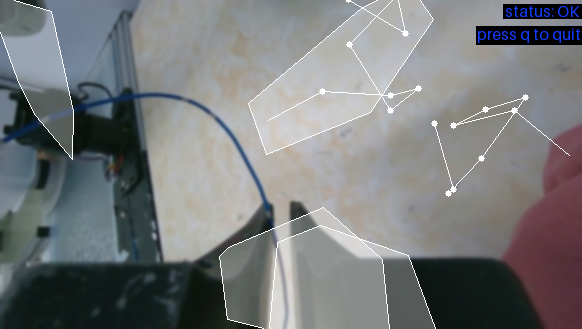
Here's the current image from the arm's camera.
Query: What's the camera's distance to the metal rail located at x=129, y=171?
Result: 483 millimetres
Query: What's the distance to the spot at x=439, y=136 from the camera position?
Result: 196 millimetres
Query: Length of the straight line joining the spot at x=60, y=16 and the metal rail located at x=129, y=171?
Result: 403 millimetres
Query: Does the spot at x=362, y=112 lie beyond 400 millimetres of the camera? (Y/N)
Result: N
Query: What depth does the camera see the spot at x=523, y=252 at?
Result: 130 millimetres
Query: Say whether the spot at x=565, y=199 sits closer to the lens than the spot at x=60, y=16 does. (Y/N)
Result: Y
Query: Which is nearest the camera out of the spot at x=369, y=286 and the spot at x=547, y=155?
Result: The spot at x=369, y=286
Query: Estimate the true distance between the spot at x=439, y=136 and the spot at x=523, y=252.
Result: 87 millimetres
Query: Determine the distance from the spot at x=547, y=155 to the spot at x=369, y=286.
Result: 183 millimetres
